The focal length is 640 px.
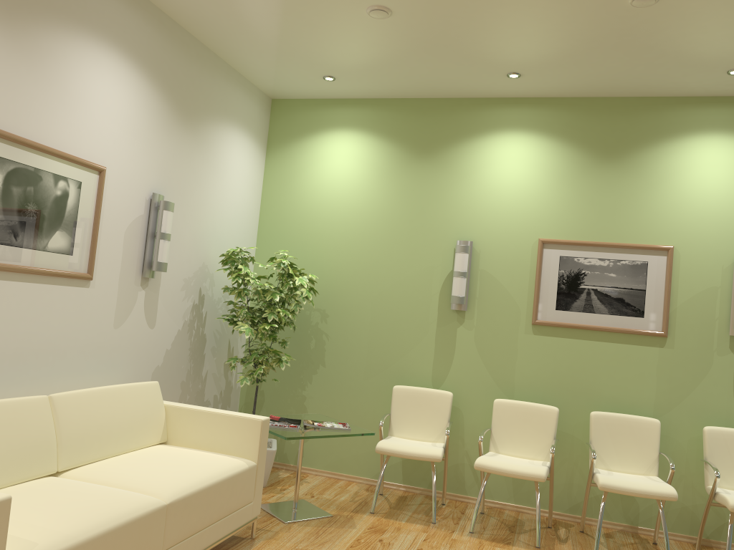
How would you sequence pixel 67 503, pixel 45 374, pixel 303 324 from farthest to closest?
pixel 303 324 → pixel 45 374 → pixel 67 503

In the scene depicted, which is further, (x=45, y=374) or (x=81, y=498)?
(x=45, y=374)

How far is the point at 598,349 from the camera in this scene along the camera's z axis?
4950 millimetres

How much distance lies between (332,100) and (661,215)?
9.71 ft

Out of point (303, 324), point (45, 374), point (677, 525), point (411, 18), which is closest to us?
point (45, 374)

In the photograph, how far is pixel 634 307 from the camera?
4.90 metres

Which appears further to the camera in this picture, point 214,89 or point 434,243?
point 434,243

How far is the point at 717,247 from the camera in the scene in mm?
4769

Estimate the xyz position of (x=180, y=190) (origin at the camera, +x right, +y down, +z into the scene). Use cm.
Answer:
(-137, -62, 467)

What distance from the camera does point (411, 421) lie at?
510cm

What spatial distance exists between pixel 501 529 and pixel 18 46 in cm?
425

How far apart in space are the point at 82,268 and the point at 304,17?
2.14 m

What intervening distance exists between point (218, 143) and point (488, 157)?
7.29 feet

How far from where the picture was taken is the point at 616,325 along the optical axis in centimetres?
492

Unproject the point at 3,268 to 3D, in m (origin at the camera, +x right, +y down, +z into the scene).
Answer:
(-1.84, -0.03, 3.22)

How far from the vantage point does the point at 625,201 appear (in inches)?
196

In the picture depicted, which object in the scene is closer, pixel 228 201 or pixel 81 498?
pixel 81 498

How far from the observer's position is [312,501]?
4.76 meters

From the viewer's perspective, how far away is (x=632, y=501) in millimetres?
4790

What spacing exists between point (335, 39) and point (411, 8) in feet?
2.45

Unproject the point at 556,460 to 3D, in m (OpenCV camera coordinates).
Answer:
(1.48, 1.45, 4.97)

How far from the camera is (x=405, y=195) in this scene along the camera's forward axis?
18.1 ft

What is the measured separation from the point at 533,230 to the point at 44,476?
3.83 metres
